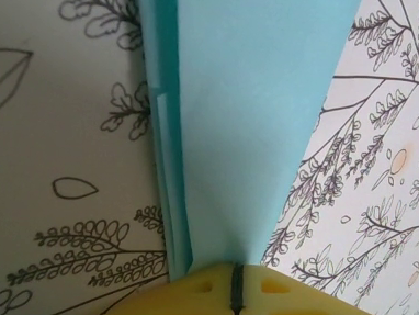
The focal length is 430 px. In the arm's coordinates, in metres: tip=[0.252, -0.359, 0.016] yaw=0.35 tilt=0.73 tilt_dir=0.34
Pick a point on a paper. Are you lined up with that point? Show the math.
Paper: pixel (267, 30)
Going straight down, the gripper lands at: (228, 281)
Error right in the image ≈ 0.004 m
Error up in the image ≈ 0.056 m
Image right, in the arm's axes = (cos(yaw), sin(yaw)) = (cos(0.35), sin(0.35)) = (0.939, 0.343)
Image up, in the arm's axes = (-sin(yaw), cos(yaw)) = (-0.343, 0.939)
Move = error right × image right + error up × image up = 0.004 × (0.939, 0.343) + 0.056 × (-0.343, 0.939) = (-0.015, 0.054) m
Goal = tip + move = (0.252, -0.359) + (-0.015, 0.054) = (0.237, -0.305) m
Distance to move = √((-0.015)² + 0.054²) = 0.056 m
Lined up (within 0.02 m)? 0.056 ≥ 0.02, so no
